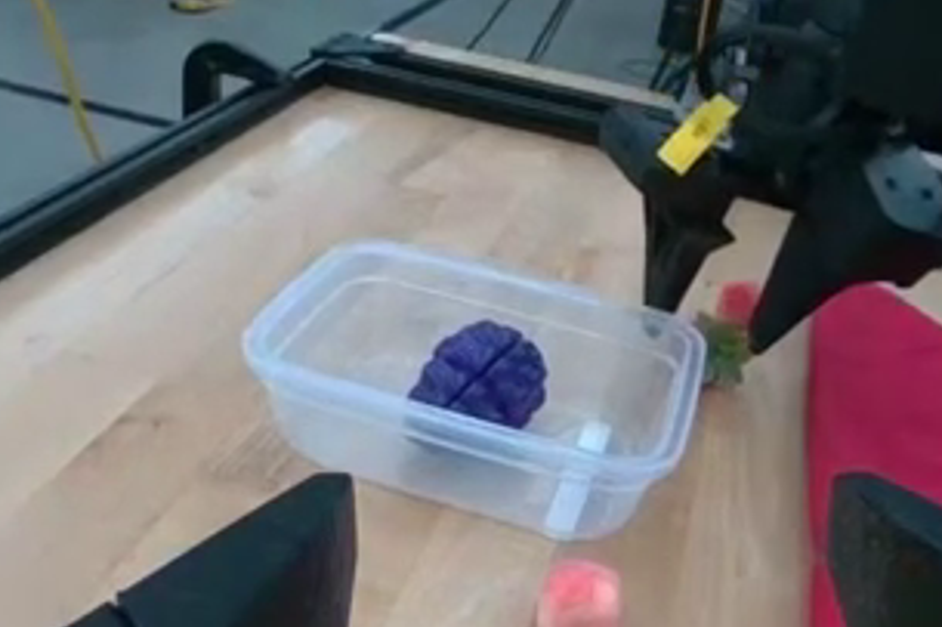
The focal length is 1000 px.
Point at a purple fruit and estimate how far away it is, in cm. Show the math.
Pixel: (483, 378)
Edge pixels: (432, 356), (545, 387)
Size in pixels = √((545 - 432)² + (387 - 356)²) = 117 px
Real size ≈ 4.8 cm
Distance from the camera = focal length × real size / size in pixels = 1000 × 4.8 / 117 = 41.0 cm
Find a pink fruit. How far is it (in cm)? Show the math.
Pixel: (579, 610)
Edge pixels: (538, 608), (619, 608)
Size in pixels = 619 - 538 = 81 px
Real size ≈ 2.6 cm
Distance from the camera = focal length × real size / size in pixels = 1000 × 2.6 / 81 = 32.1 cm
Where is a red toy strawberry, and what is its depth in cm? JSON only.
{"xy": [730, 369], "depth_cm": 50.0}
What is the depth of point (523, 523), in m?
0.382
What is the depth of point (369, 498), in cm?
38.7
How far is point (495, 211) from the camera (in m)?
0.639
